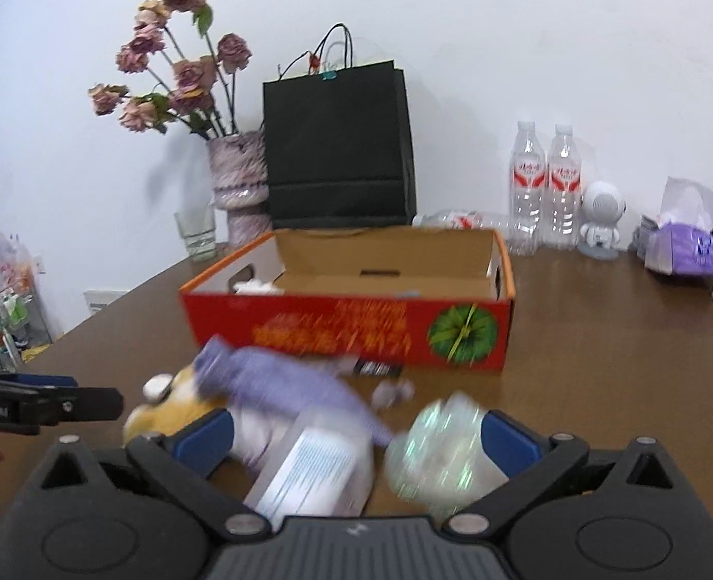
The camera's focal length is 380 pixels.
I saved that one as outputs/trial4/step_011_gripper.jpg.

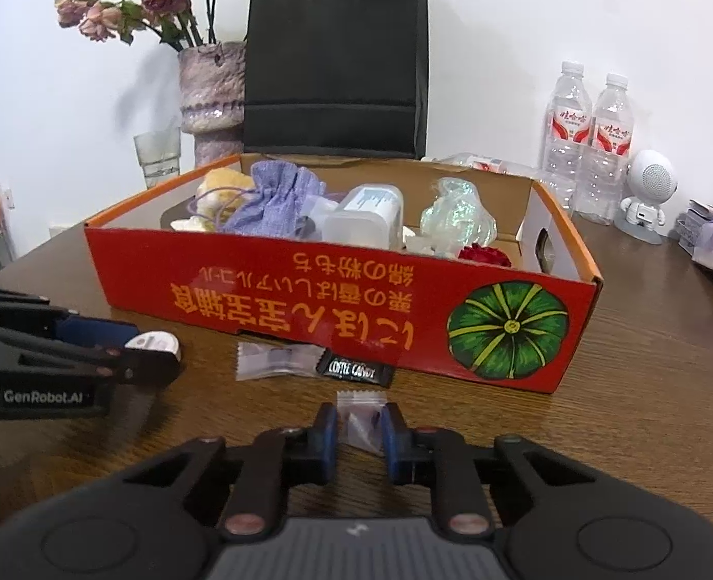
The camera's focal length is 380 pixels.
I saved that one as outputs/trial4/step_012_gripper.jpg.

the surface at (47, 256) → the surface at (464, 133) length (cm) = 62.3
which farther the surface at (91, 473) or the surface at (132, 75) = surface at (132, 75)
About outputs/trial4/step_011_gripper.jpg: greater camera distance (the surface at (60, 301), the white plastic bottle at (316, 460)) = surface at (60, 301)
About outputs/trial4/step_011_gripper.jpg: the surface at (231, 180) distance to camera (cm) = 68.8
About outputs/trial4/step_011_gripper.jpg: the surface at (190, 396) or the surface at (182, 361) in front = surface at (190, 396)
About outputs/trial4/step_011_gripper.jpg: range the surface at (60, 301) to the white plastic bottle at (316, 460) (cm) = 171.3
